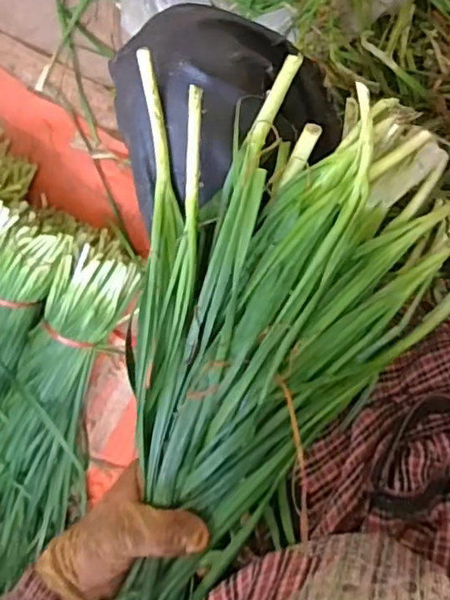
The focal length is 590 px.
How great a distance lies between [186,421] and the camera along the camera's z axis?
0.43m

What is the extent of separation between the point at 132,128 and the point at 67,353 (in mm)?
564

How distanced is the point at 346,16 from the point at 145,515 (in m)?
0.54

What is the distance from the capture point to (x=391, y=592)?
31.0cm

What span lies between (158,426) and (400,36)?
0.48 m

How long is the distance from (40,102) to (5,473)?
534 millimetres

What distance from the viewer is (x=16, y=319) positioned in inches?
35.95

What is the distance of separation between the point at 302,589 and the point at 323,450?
0.459ft

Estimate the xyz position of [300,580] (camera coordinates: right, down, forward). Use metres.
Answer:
(0.042, 0.133, 0.338)

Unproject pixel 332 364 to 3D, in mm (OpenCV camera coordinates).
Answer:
(74, 37, 402)

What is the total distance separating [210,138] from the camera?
1.256 ft

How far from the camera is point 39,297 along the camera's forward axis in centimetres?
89.9

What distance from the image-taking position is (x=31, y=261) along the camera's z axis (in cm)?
86.6

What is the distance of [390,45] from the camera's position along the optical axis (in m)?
0.60

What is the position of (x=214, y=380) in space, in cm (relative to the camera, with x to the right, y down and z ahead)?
(-0.3, 4.5, 41.3)

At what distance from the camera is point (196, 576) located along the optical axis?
46.3 centimetres

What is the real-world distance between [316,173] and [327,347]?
11.3 cm

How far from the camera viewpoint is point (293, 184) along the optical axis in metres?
0.37
